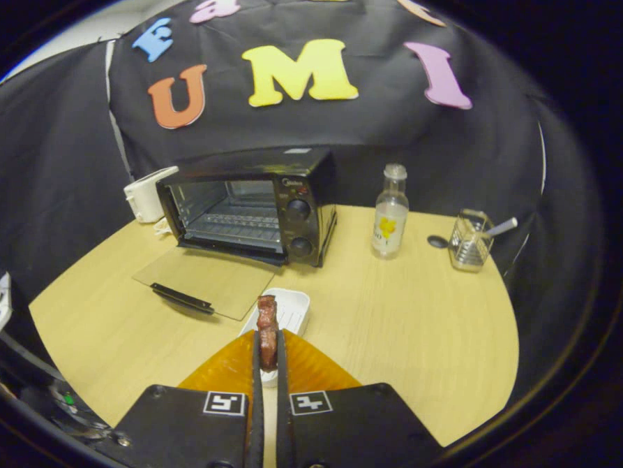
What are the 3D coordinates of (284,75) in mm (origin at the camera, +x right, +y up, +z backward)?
(-45, 563, -533)

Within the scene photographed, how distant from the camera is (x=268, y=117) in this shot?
62.4cm

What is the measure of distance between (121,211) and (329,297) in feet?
3.88

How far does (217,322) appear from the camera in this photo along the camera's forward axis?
12.34 inches

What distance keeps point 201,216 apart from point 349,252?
0.40 metres

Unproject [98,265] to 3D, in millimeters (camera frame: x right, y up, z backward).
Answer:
(-658, -108, -458)

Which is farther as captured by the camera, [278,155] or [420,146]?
[420,146]

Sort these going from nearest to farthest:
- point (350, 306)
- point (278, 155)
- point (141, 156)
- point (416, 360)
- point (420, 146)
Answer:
point (416, 360) < point (350, 306) < point (278, 155) < point (420, 146) < point (141, 156)

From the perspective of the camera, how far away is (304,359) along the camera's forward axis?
9.9 cm

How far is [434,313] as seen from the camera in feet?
1.01

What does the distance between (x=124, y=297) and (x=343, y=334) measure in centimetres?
45.9

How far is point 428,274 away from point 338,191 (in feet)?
1.43

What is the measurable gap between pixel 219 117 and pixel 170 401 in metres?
0.84

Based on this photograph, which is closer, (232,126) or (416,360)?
(416,360)

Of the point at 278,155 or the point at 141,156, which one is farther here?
the point at 141,156

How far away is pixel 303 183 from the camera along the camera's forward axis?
328mm

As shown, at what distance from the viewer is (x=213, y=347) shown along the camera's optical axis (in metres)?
0.27

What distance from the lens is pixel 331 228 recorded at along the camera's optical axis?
1.644 ft

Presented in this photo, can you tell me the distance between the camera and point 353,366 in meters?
0.24

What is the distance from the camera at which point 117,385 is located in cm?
16.1

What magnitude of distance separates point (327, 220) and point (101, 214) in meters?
1.14

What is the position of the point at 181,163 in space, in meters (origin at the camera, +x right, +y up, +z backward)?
(-0.516, 0.341, -0.769)

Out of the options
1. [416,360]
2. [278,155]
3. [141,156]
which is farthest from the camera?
[141,156]
